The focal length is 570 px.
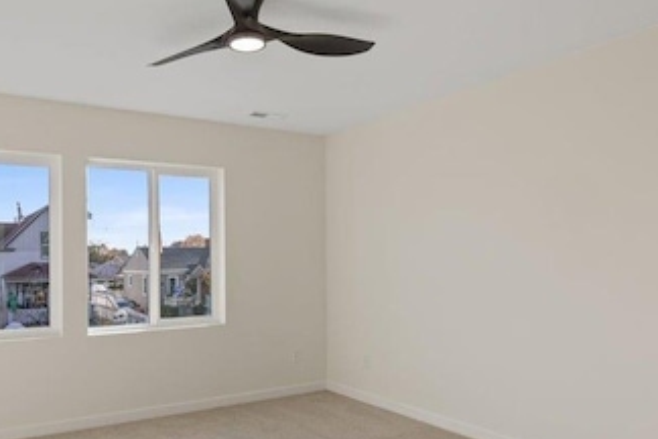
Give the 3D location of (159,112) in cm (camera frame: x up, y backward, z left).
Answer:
(89, -463, 144)

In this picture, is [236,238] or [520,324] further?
[236,238]

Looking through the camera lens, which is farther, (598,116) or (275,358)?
(275,358)

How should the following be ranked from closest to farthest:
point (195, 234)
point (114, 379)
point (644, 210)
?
point (644, 210)
point (114, 379)
point (195, 234)

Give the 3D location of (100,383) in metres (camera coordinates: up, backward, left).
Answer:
(-1.30, -4.17, 1.81)

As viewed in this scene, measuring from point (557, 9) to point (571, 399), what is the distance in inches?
90.9

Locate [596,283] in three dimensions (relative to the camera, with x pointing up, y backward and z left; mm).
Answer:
(-402, -3802, -1553)

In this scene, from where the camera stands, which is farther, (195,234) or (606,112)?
(195,234)

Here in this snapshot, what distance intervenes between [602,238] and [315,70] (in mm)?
2024

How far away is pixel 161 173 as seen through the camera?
4852 millimetres

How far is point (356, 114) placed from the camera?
5106 millimetres

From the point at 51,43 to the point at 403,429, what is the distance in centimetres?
367

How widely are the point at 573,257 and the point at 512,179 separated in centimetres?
67

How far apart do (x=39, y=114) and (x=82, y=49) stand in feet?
3.70

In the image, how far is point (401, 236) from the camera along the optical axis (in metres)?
5.04

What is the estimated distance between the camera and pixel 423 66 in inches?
156

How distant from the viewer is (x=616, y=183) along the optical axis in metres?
3.74

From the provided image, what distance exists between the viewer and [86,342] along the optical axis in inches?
163

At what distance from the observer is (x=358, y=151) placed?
5.50 metres

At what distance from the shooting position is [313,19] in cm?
310

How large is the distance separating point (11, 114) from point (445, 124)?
3310mm

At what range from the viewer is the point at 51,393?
3.92 metres

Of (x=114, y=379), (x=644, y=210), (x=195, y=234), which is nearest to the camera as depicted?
(x=644, y=210)
